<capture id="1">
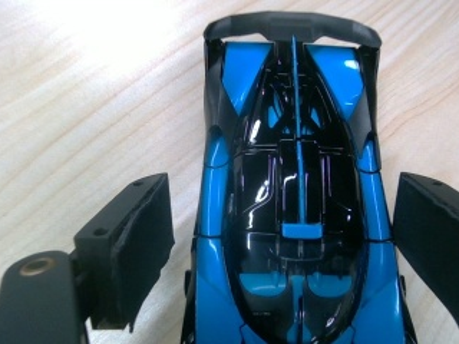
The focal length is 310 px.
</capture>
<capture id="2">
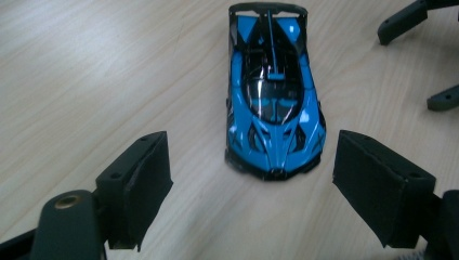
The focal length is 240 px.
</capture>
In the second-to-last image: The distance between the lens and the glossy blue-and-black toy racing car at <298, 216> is 3 inches.
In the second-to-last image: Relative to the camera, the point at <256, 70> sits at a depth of 4 inches.
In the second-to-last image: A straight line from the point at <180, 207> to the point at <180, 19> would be 4 inches long.
